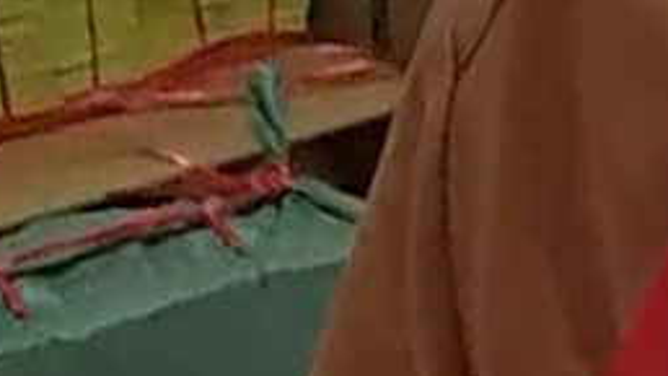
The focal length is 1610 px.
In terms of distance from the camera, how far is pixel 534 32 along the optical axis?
25.1 centimetres

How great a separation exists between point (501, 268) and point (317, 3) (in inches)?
71.91

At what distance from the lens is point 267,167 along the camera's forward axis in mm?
1468

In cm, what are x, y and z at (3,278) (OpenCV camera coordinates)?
(-26.7, 7.4, 128.8)

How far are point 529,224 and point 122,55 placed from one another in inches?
67.08

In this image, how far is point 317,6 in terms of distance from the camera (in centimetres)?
207.8

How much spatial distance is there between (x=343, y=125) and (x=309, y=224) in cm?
44.7

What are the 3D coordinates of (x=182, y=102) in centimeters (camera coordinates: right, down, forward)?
(-18.0, -10.2, 191.3)

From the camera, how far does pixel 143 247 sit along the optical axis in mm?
1378

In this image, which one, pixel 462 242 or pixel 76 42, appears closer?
pixel 462 242

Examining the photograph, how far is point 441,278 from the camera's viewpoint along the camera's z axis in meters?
0.276

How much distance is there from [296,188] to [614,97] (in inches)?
49.19

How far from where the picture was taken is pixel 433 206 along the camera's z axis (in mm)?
276

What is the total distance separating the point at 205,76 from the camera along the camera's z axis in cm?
195.1

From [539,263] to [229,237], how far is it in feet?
3.803

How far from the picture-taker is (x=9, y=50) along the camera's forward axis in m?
1.835

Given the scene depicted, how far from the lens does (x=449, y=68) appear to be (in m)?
0.274

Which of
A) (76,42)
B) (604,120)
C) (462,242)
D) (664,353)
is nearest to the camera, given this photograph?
(664,353)

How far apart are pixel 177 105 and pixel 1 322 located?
681 millimetres

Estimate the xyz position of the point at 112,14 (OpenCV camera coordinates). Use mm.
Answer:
(-264, -208, 1914)

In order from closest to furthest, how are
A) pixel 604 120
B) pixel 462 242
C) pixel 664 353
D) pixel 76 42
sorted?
pixel 664 353 → pixel 604 120 → pixel 462 242 → pixel 76 42

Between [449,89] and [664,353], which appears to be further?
[449,89]

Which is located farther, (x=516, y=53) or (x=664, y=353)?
(x=516, y=53)
